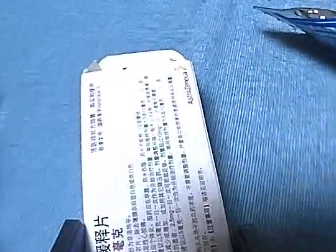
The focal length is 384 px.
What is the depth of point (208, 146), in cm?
12.8
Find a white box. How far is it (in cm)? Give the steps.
Location: (154, 194)
Opposite edges: (82, 199), (219, 188)
Size in pixels = sqrt((219 - 82)**2 + (199 - 188)**2) = 137 px
Actual size ~ 4.4 cm
Distance from the camera = focal length * actual size / size in pixels = 384 * 4.4 / 137 = 12.3 cm
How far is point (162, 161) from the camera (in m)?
0.126
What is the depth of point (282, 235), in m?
0.142
